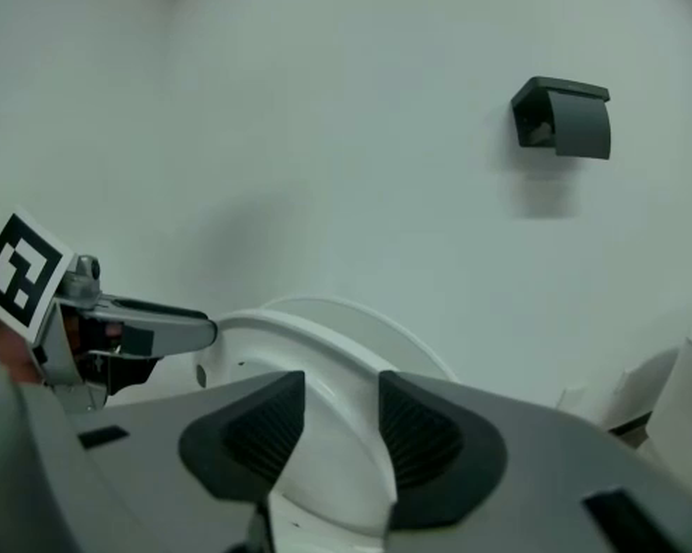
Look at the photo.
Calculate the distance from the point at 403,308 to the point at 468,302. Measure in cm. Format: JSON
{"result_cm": 14.1}
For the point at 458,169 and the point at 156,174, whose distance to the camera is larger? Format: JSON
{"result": "point at 156,174"}
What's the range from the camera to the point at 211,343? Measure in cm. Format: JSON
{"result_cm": 15.2}
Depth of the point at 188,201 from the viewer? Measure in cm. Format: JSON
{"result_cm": 56.1}
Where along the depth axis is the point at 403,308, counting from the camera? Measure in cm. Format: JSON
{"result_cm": 46.7}
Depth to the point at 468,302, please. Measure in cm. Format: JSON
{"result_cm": 42.2}
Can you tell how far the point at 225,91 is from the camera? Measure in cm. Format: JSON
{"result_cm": 42.1}
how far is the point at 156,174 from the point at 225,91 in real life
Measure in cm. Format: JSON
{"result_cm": 41.1}
